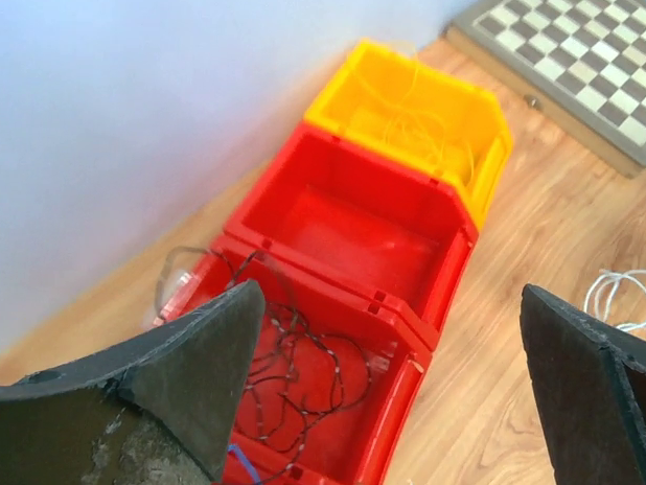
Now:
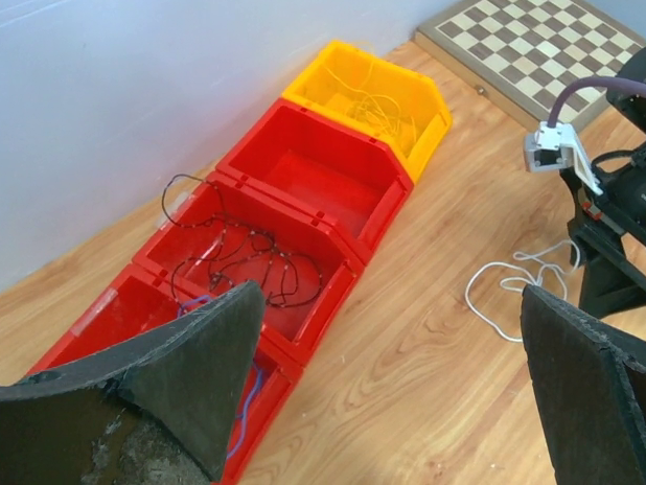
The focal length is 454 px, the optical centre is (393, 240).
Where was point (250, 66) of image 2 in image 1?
[261, 78]
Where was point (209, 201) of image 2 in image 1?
[218, 279]
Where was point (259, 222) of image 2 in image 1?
[285, 298]
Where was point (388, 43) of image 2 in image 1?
[418, 42]
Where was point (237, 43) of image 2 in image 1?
[247, 48]
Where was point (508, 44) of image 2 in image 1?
[560, 45]
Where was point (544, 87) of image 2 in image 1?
[608, 99]
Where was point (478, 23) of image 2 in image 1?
[521, 18]
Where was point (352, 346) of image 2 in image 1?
[421, 464]
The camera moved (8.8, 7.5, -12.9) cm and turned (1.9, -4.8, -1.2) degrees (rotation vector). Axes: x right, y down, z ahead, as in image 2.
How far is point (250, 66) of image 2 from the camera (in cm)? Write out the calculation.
Match in image 1: (261, 78)
Lens distortion: small
Corrected for the turn = (261, 78) rotated by (-1.9, 4.8, 1.2) degrees = (306, 96)
Parallax in x = 306 - 250 = 56 px
Pixels from centre = 306 - 393 = -87 px
Depth = (focal length * move right - pixels from centre * move ahead) / parallax = (454 * 8.8 - (-87) * (-12.9)) / 56 = (3995.2 - 1122.3) / 56 = 2872.9 / 56 = 51.3 cm
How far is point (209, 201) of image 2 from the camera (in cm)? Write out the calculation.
Match in image 1: (218, 279)
Lens distortion: small
Corrected for the turn = (218, 279) rotated by (-1.9, 4.8, 1.2) degrees = (259, 290)
Parallax in y = 290 - 201 = 89 px
Pixels from centre = 290 - 240 = 50 px
Depth = (focal length * move down - pixels from centre * move ahead) / parallax = (454 * 7.5 - 50 * (-12.9)) / 89 = (3405 - (-645)) / 89 = 4050 / 89 = 45.5 cm
